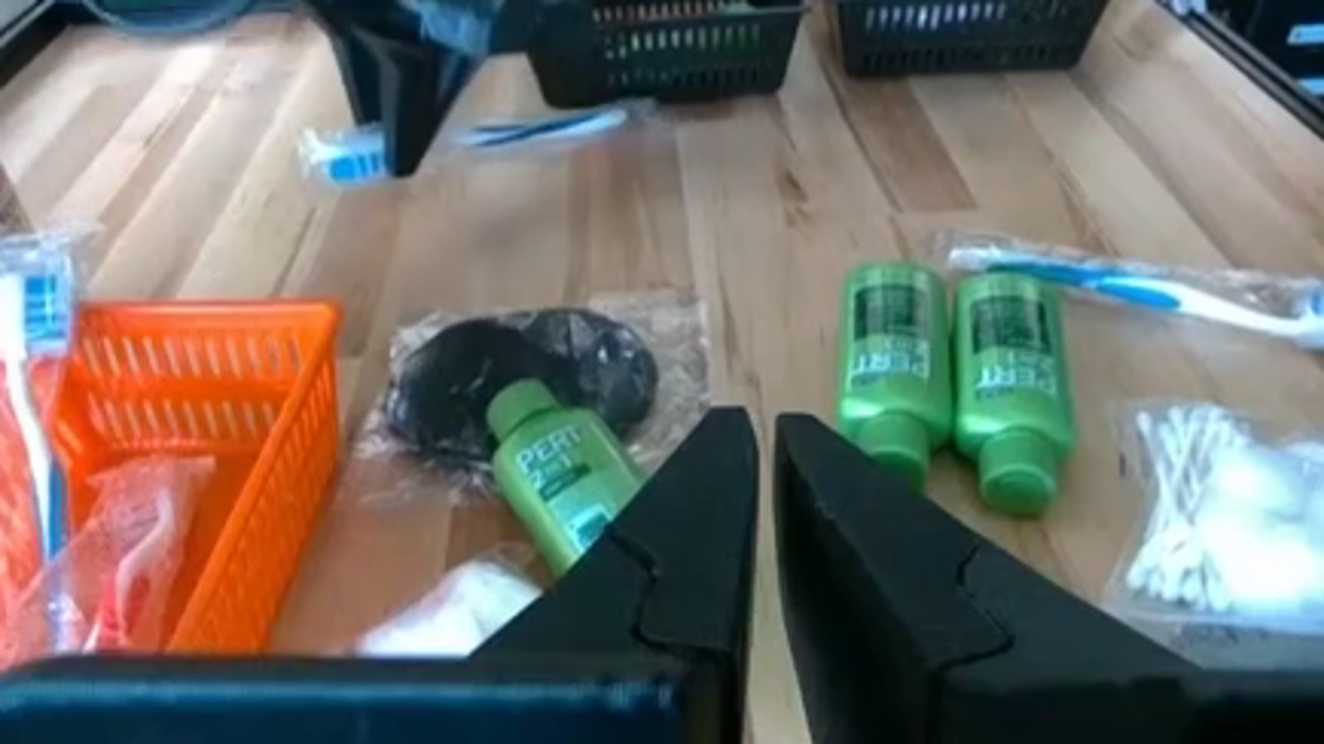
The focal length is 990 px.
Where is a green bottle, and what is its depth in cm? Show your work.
Location: (1014, 385)
Endpoints: (956, 394), (1069, 394)
Size in the image = 1069 - 956 = 113 px
Physical size ≈ 3.6 cm
Depth = focal length · physical size / size in the image = 990 · 3.6 / 113 = 31.5 cm
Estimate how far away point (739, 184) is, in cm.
47.3
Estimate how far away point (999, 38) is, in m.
0.534
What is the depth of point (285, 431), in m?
0.278
